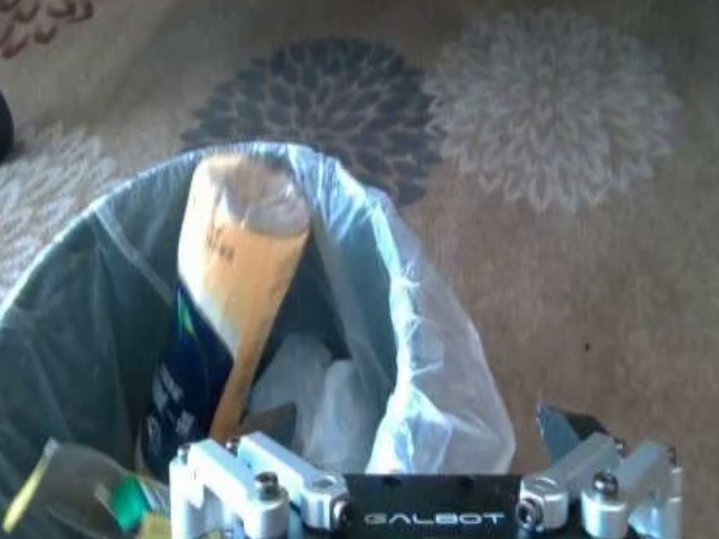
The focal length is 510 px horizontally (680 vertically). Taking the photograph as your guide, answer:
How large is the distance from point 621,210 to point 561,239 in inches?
3.06

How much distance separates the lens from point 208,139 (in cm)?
72.3

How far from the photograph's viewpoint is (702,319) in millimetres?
479

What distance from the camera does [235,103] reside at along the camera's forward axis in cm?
75.2

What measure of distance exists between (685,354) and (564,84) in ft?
1.058

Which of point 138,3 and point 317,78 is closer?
point 317,78

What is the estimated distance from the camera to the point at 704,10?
69.1cm

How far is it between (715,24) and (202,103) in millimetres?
747

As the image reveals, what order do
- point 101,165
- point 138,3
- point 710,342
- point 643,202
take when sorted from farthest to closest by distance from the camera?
point 138,3 → point 101,165 → point 643,202 → point 710,342

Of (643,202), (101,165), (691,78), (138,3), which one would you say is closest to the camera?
(643,202)

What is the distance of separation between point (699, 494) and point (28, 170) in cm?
86.5

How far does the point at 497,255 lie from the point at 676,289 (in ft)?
0.603

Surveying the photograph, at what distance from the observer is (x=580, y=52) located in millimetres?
689

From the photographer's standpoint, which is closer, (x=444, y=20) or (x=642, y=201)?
(x=642, y=201)

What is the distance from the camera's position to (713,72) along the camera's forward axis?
0.631 meters

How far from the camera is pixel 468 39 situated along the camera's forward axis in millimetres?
743

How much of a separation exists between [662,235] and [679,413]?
0.161m

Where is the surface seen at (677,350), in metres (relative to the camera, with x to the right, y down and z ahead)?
(0.309, 0.059, 0.469)

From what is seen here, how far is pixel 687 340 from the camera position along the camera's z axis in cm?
47.2

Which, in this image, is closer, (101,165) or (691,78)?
(691,78)

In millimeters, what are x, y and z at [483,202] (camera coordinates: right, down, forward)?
(149, -60, 591)

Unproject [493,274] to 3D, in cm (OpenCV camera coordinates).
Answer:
(14.7, 0.3, 54.3)

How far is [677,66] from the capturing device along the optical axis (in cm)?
64.7
